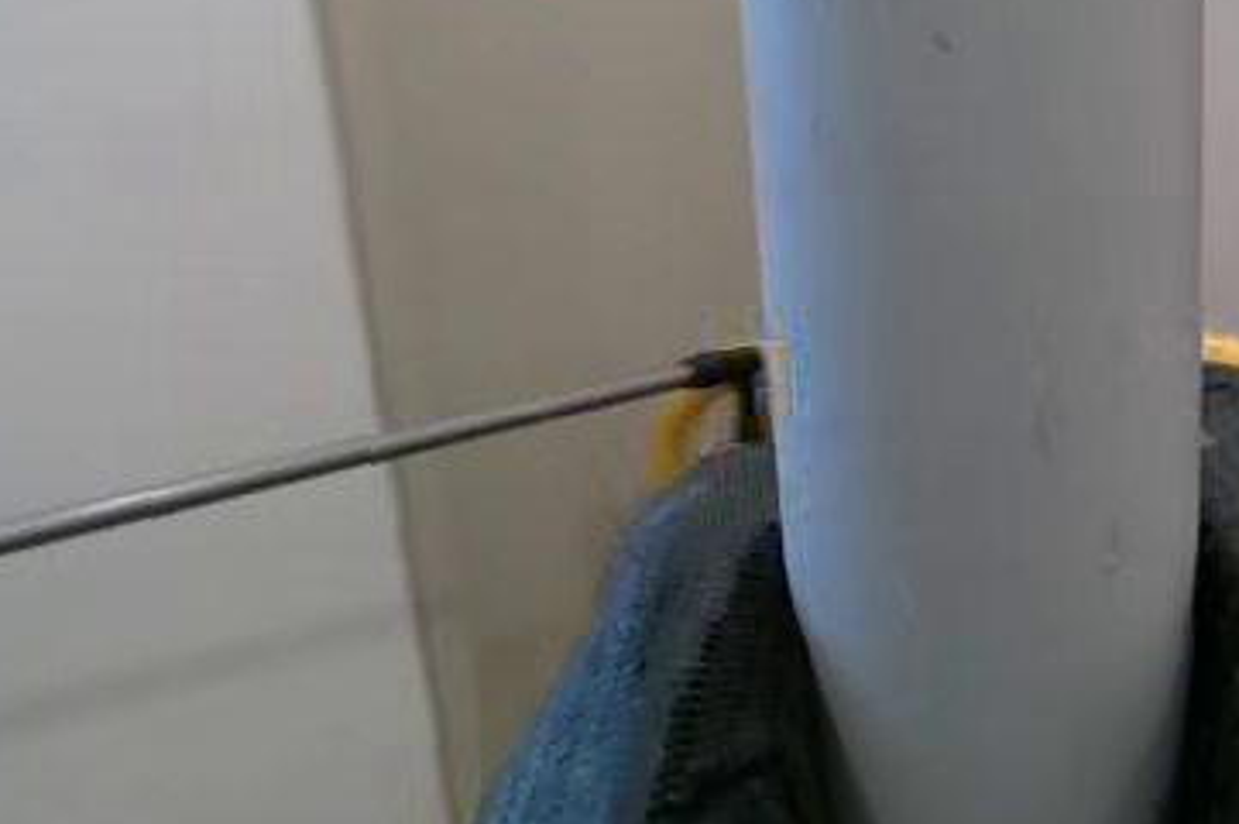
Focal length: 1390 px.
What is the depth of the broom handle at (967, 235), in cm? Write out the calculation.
Physical size ≈ 2.1 cm
Edges: (760, 235), (1199, 235)
Size in pixels = 1199 − 760 = 439 px
Depth = focal length × physical size / size in pixels = 1390 × 2.1 / 439 = 6.6 cm
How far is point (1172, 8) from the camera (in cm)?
6.3
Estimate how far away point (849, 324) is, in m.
0.065
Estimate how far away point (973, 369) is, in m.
0.063
